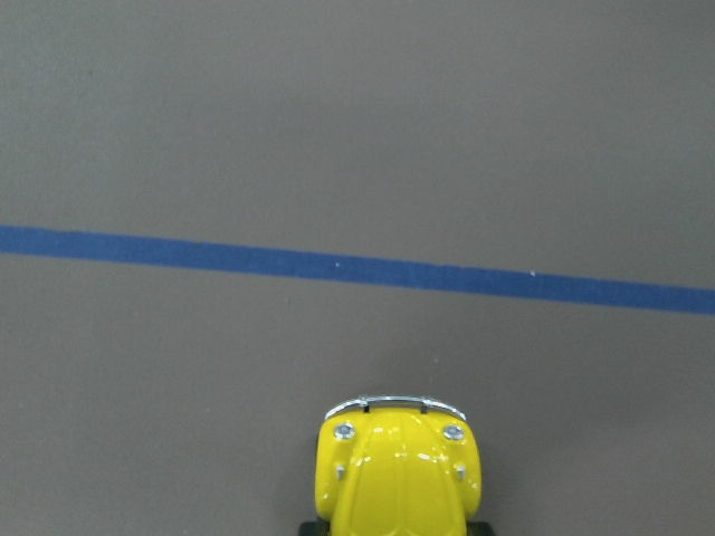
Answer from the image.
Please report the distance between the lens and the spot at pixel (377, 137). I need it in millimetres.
It's 201 millimetres away.
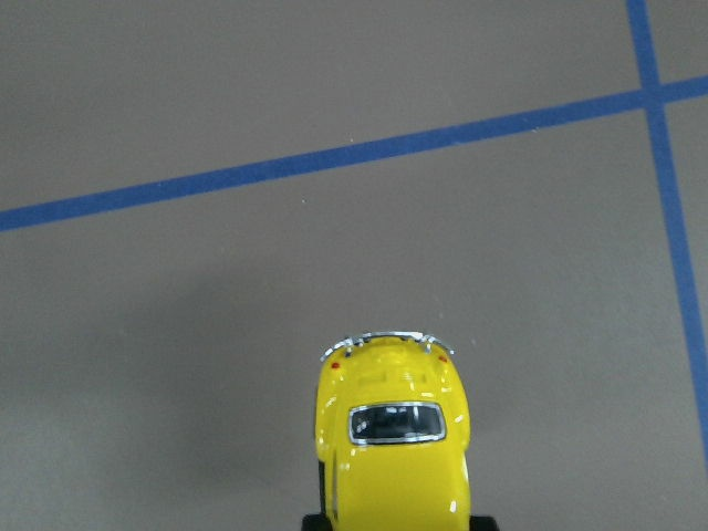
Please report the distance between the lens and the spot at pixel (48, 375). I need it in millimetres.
It's 253 millimetres away.
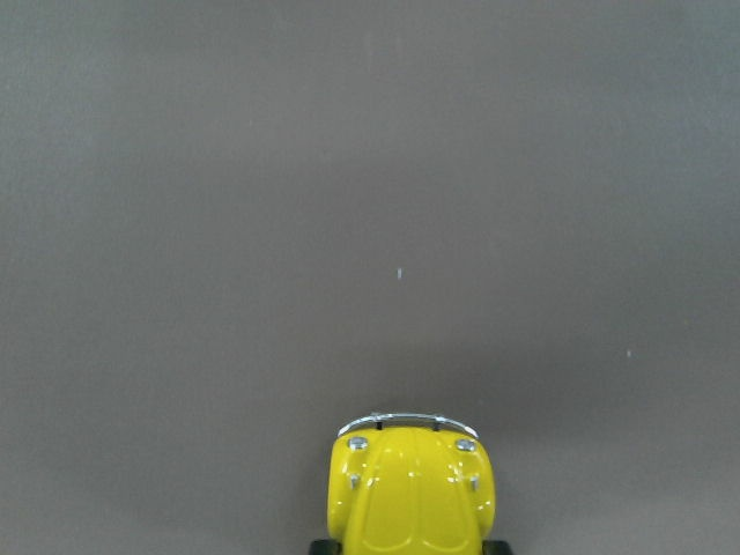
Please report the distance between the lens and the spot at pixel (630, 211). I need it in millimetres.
It's 197 millimetres away.
